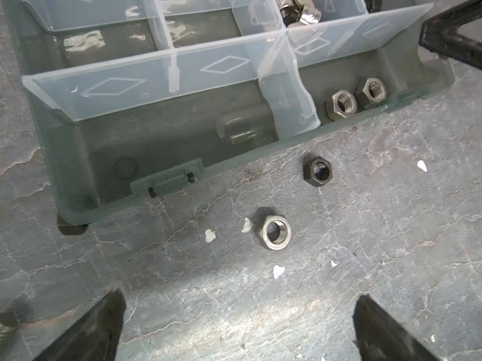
Vertically in the image, from the black nut at pixel x=318, y=168 to the large silver hex nut at pixel x=371, y=94: up or down?
up
In this photo, is the gripper on the left or the right side of the large silver hex nut at pixel x=371, y=94?
left
Does the gripper lie to the left of the black nut at pixel x=318, y=168?
yes
